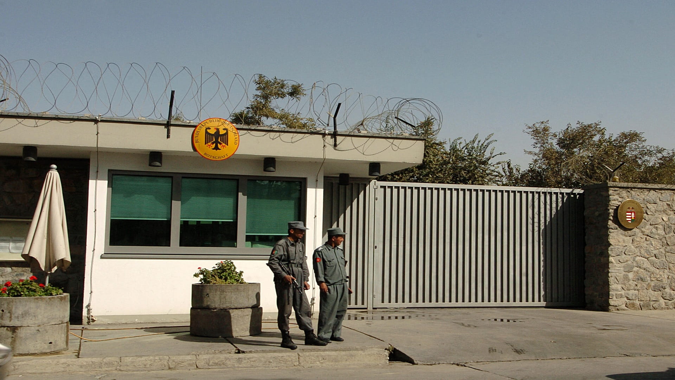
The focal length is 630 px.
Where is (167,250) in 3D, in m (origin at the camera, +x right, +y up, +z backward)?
(-2.95, -1.05, -10.88)

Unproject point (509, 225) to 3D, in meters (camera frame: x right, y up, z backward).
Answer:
(3.76, -0.77, -13.70)

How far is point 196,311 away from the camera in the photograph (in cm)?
898

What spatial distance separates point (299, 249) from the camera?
873cm

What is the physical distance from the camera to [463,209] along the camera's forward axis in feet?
44.2

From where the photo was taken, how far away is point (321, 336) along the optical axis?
27.8 ft

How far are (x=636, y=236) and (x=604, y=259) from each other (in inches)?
33.7

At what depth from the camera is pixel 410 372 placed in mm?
7551

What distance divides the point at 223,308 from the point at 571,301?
8.56 m

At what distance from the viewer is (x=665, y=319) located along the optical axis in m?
12.0

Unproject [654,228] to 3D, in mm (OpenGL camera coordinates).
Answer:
(6833, -822, -13516)

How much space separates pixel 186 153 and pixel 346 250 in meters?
3.93

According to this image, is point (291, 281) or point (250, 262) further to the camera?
point (250, 262)

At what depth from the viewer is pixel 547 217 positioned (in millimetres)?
13922

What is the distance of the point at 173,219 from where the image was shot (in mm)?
10977

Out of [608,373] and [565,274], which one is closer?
[608,373]

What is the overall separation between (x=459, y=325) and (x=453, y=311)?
2.09 meters

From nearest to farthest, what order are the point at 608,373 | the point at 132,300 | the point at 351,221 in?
the point at 608,373 < the point at 132,300 < the point at 351,221

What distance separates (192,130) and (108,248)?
8.04ft

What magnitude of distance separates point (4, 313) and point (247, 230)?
4.44 metres

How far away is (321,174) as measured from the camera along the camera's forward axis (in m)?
11.6

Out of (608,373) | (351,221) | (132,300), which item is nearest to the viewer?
(608,373)

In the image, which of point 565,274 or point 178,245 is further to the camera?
point 565,274
